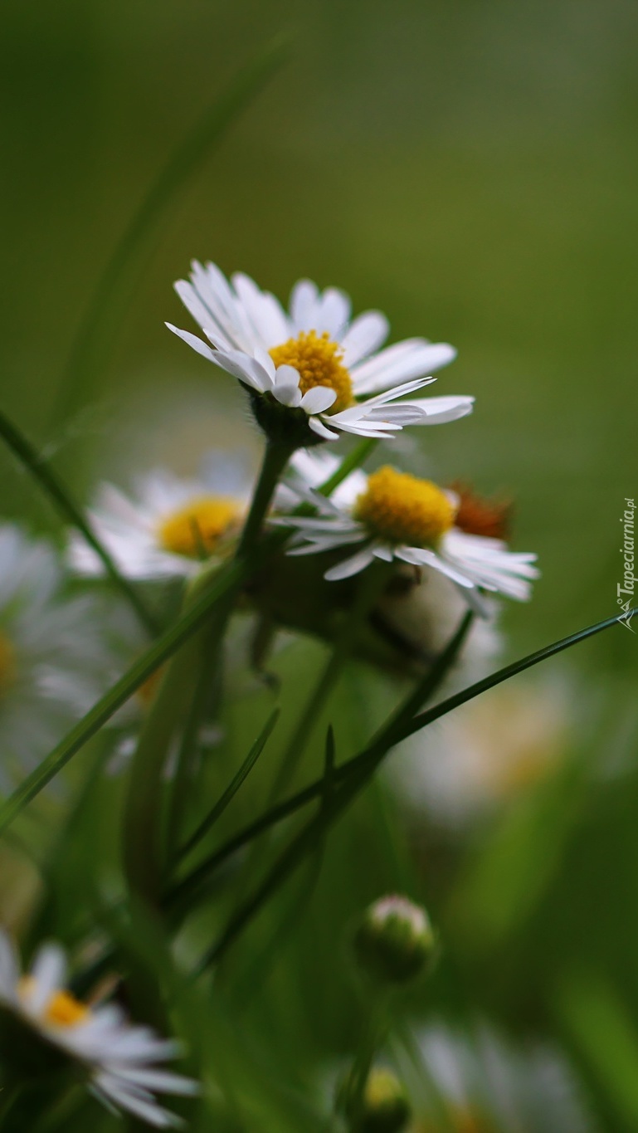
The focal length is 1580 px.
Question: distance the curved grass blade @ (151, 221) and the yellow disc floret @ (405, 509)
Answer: Somewhere around 0.059 metres.

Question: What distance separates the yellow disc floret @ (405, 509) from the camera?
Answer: 0.117 metres, roughly.

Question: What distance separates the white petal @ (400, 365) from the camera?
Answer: About 0.123 metres from the camera.

